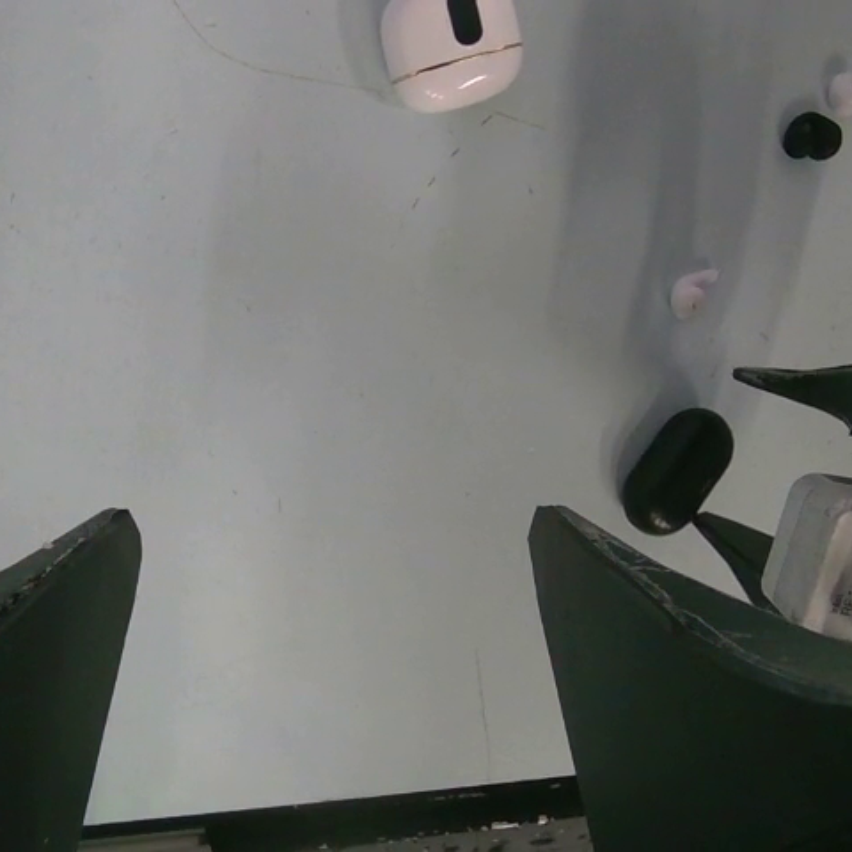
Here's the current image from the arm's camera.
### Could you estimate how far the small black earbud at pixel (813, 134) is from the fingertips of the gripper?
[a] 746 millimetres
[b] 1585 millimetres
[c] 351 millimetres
[c] 351 millimetres

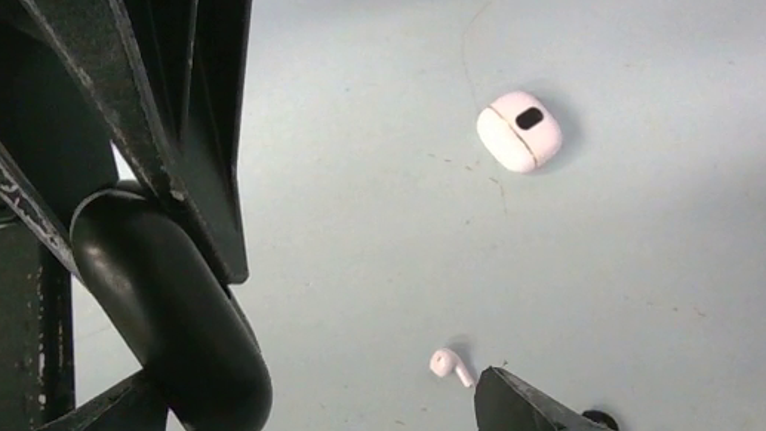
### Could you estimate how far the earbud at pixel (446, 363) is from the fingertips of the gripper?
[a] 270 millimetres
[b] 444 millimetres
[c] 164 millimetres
[a] 270 millimetres

